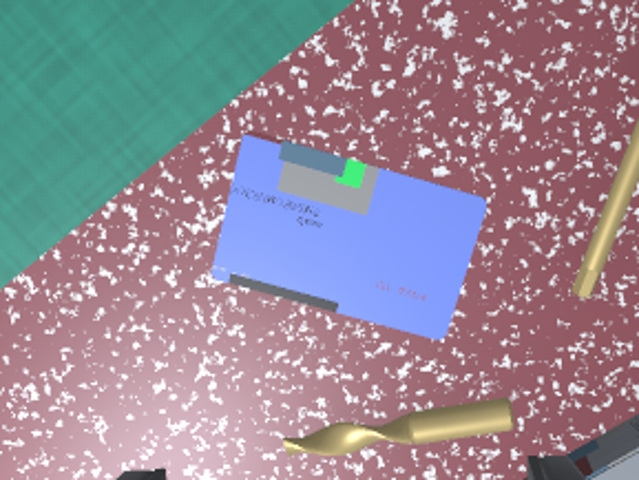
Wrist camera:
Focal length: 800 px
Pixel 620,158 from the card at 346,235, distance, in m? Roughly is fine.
0.10 meters
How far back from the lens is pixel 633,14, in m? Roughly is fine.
0.25 meters
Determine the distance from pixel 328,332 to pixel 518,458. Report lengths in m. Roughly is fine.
0.09 meters
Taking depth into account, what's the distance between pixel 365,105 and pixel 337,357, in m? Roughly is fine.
0.09 meters
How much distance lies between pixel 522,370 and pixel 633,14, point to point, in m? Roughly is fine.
0.13 meters
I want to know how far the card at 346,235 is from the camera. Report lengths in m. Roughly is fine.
0.28 meters
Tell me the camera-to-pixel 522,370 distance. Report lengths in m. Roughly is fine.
0.28 meters
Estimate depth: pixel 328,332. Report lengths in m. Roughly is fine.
0.29 meters
